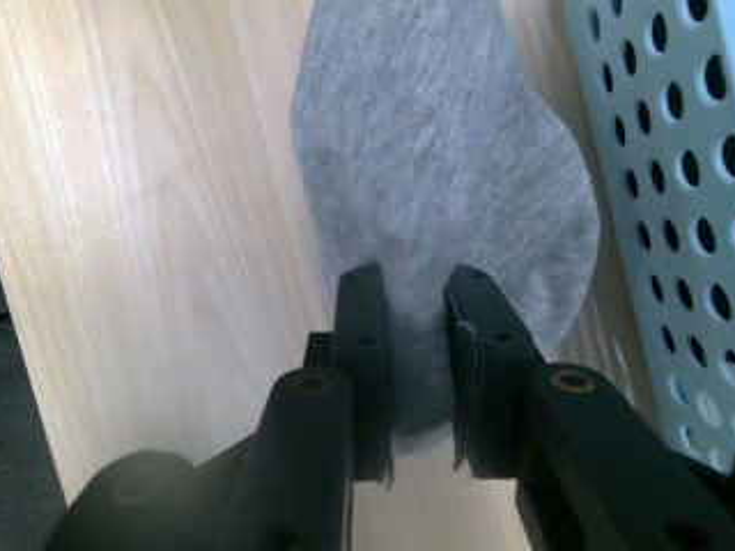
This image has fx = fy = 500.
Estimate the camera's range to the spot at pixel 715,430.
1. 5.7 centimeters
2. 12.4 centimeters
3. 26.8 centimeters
2
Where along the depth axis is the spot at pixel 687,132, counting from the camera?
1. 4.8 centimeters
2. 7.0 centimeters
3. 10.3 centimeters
3
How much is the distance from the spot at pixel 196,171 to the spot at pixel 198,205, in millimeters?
12 millimeters
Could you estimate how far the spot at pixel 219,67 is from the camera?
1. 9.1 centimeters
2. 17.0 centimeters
2
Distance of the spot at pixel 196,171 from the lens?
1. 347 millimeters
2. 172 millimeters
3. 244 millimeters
2
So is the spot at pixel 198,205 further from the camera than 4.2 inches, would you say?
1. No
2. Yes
2
